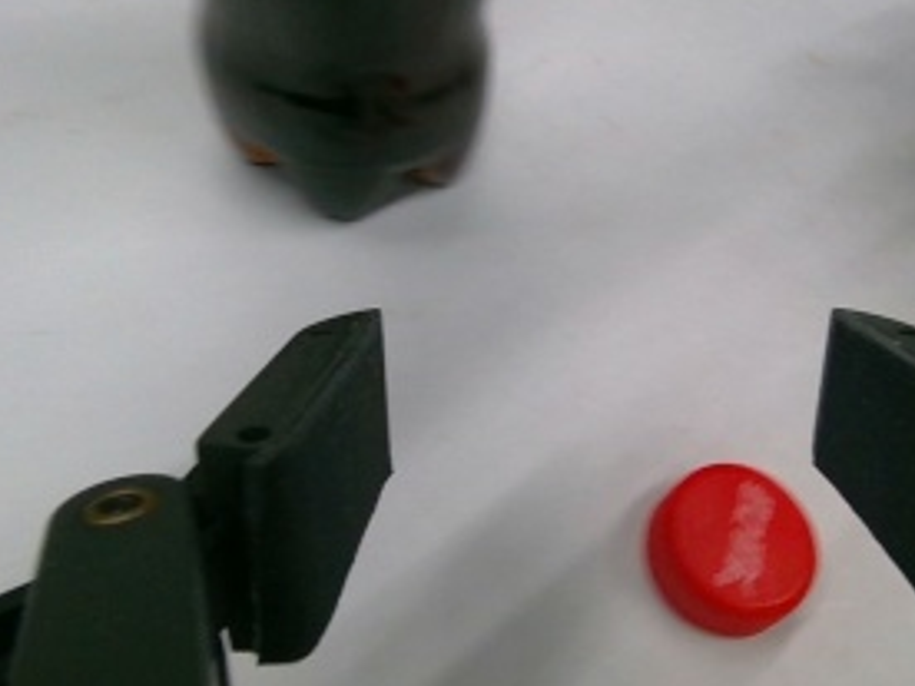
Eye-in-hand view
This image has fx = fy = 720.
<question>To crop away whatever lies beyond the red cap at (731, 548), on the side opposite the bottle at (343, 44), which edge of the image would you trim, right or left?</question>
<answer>right</answer>
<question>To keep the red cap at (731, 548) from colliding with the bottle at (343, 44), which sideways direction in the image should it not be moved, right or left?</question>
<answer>left</answer>
